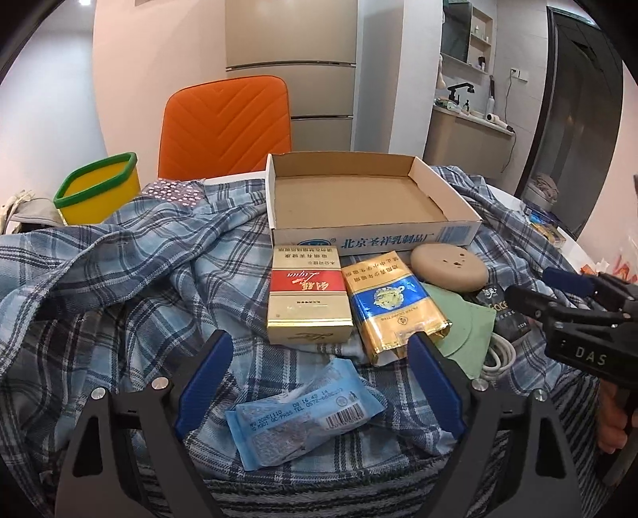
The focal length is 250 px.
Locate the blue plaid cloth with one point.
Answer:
(99, 279)

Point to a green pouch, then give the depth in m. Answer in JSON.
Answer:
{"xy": [464, 323], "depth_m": 0.158}

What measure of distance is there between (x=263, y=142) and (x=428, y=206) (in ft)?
1.32

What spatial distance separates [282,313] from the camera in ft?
0.51

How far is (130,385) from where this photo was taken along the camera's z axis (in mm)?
128

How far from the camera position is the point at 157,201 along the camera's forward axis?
0.861 ft

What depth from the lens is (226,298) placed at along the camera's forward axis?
17.4 cm

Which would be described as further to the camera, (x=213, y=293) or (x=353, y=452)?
(x=213, y=293)

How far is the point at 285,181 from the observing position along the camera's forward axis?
0.34 m

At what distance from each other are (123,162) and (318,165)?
0.31m

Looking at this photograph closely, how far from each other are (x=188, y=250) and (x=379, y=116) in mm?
1310

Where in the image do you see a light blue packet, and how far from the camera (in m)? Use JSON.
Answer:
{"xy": [302, 418], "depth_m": 0.105}

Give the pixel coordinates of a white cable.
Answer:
(498, 354)

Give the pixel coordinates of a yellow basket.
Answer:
(97, 187)

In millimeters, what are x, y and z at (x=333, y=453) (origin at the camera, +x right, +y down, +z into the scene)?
(10, 113, 116)

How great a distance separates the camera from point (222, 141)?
20.37 inches

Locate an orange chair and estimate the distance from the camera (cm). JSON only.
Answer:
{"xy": [225, 123], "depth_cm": 49.3}

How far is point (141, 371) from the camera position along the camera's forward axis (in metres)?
0.12

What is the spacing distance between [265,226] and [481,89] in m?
2.19

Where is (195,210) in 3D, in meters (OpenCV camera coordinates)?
(-0.161, -0.073, 0.288)

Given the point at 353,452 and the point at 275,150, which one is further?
the point at 275,150

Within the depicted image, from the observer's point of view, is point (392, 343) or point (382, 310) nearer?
point (392, 343)

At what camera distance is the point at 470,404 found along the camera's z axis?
0.06 meters
